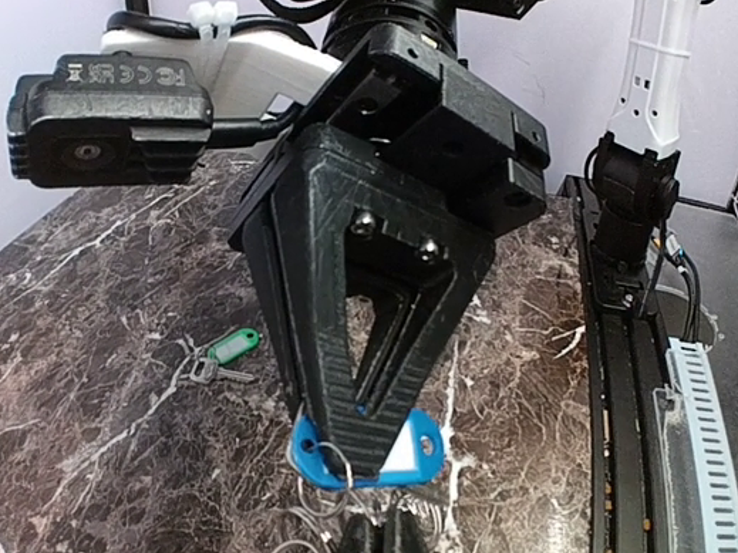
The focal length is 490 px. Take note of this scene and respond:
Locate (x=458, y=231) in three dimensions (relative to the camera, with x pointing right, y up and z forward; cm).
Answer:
(2.6, 1.3, 13.9)

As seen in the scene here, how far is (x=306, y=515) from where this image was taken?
11.26 inches

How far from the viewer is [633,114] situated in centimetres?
38.3

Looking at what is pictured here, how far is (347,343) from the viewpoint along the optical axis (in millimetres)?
120

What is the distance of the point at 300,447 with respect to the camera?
0.375 ft

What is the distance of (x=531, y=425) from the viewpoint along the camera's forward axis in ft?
1.118

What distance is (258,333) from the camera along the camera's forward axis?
41.3cm

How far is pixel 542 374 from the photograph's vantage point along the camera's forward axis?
380mm

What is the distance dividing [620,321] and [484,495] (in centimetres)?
23.6

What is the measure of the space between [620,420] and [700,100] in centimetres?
49.9

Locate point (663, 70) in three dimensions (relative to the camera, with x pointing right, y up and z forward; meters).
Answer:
(0.253, 0.177, 0.342)

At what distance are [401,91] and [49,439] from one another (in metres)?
0.371

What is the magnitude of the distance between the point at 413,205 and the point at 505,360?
0.297 metres

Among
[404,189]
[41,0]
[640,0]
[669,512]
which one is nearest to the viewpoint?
[404,189]

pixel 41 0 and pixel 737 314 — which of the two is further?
pixel 41 0

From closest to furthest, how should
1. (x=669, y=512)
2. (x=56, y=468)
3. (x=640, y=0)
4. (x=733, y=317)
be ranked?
(x=669, y=512), (x=56, y=468), (x=640, y=0), (x=733, y=317)

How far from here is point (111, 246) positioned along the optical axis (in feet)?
1.723

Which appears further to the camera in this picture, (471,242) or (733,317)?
(733,317)

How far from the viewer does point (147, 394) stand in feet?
1.179

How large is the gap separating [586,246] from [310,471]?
49.6 centimetres

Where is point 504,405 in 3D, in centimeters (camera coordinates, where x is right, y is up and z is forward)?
(10.4, -9.9, 35.7)

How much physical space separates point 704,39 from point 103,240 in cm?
82.8
